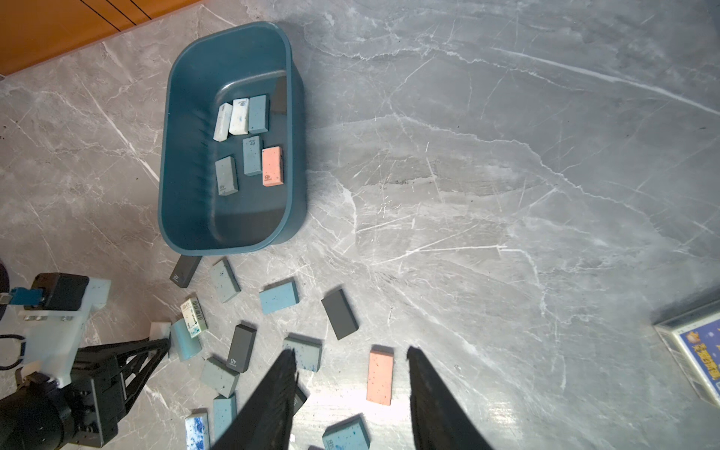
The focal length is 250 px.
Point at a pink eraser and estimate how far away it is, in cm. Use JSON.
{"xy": [271, 153], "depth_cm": 32.1}
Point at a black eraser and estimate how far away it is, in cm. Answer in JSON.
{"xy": [336, 305], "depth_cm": 28.0}
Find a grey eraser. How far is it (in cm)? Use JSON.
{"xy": [243, 338], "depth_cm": 30.0}
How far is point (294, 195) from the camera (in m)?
0.251
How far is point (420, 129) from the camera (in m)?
0.295
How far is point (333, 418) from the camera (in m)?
0.274
